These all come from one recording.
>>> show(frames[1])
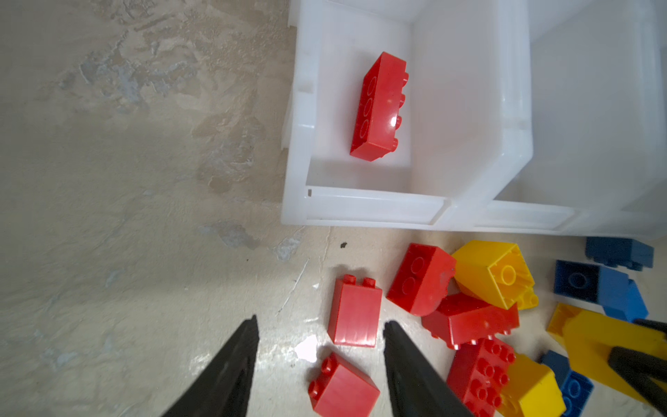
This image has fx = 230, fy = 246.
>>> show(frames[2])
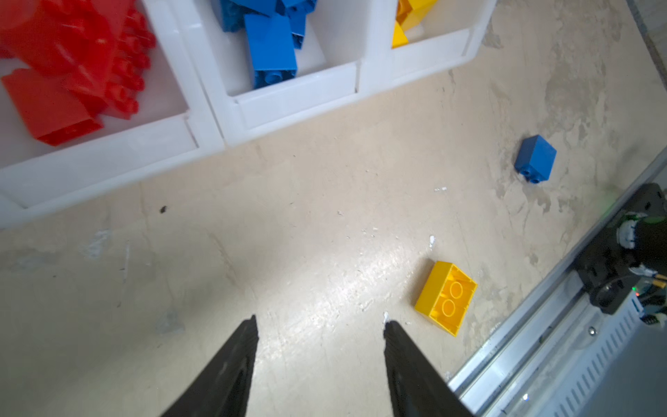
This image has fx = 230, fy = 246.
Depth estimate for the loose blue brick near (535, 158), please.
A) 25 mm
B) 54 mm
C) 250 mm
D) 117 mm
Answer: C
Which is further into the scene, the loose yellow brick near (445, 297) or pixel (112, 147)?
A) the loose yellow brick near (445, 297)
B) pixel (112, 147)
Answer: A
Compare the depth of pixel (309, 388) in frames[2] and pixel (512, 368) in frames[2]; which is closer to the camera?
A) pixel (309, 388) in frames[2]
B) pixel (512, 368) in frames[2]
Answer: A
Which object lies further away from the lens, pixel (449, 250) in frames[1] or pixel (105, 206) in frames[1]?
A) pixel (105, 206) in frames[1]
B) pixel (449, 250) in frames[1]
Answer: B
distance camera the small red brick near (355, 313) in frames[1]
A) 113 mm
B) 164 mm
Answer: B
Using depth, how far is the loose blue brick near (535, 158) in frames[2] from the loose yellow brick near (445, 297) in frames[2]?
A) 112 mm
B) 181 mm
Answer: B
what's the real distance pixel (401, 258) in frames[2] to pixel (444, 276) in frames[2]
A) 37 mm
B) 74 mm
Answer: A
